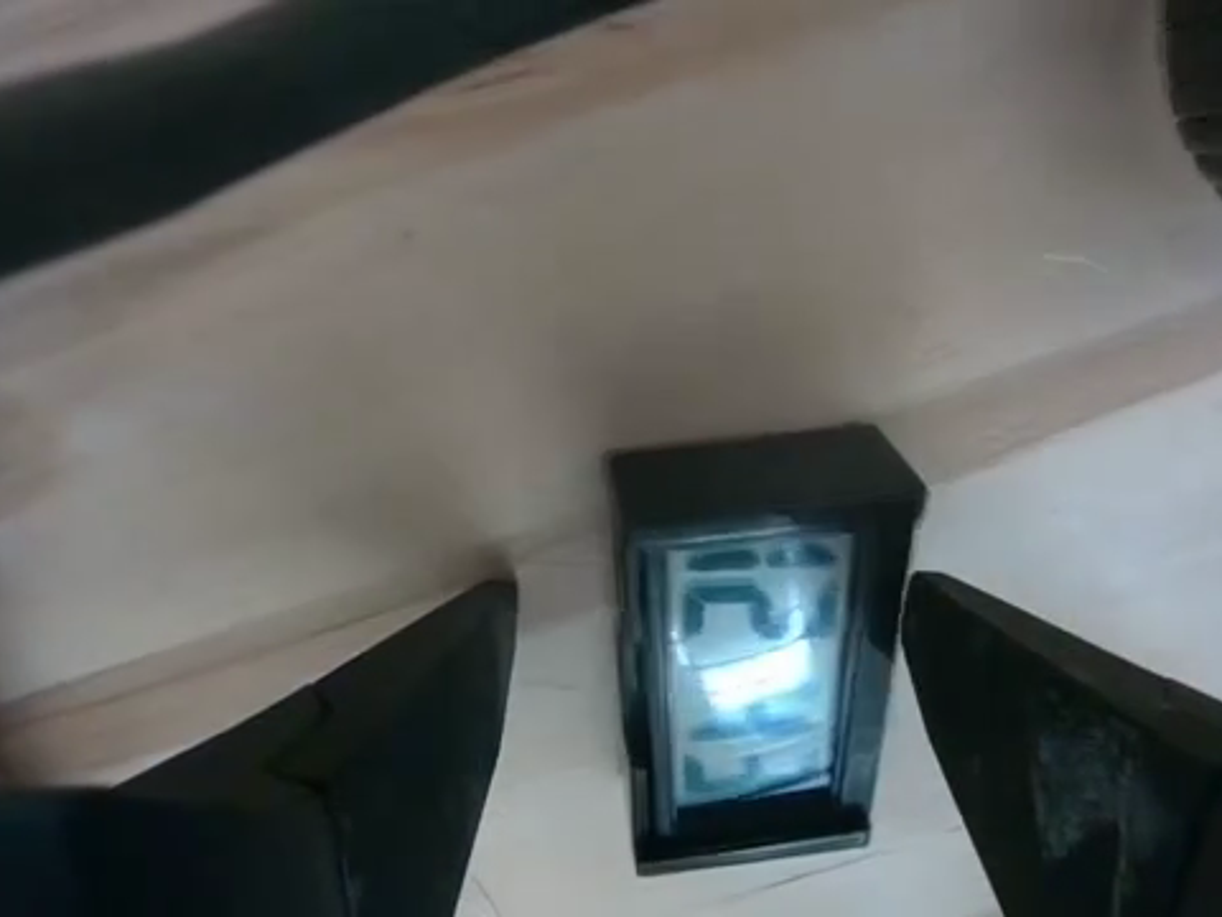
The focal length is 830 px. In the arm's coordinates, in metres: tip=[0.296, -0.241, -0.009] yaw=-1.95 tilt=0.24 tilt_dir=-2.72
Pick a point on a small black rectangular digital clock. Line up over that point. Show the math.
Small black rectangular digital clock: pixel (752, 645)
Where the gripper would land: (718, 610)
Offset right in the picture ≈ 0.002 m
Offset up in the picture ≈ 0.001 m
Picture right, in the arm's axes = (cos(yaw), sin(yaw)) = (cos(-1.95), sin(-1.95)) = (-0.370, -0.929)
Picture up, in the arm's axes = (-sin(yaw), cos(yaw)) = (0.929, -0.370)
Move = offset right · picture right + offset up · picture up = 0.002 · (-0.370, -0.929) + 0.001 · (0.929, -0.370) = (0.000, -0.002) m
Goal = tip + move = (0.296, -0.241) + (0.000, -0.002) = (0.296, -0.243) m
Length of the move = √(0.000² + (-0.002)²) = 0.002 m
Lined up already (within 0.02 m)? 0.002 < 0.02, so yes
